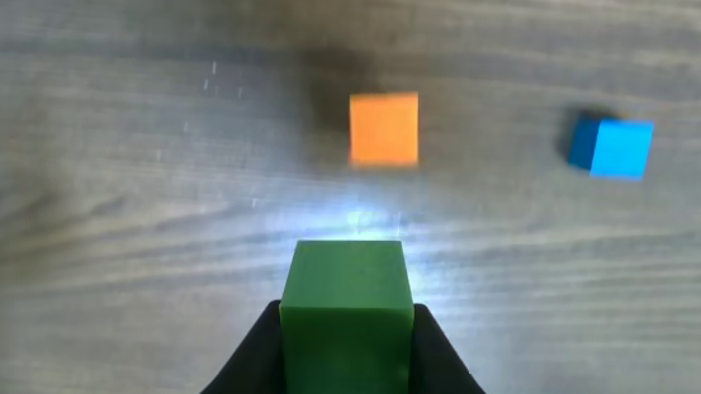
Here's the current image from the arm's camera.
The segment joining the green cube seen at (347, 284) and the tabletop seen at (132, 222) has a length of 0.219 m.
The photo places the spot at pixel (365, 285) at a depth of 0.085 m.
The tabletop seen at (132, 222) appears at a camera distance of 0.258 m.
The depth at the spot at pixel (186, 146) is 0.246 m.
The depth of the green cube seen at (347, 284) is 0.086 m.
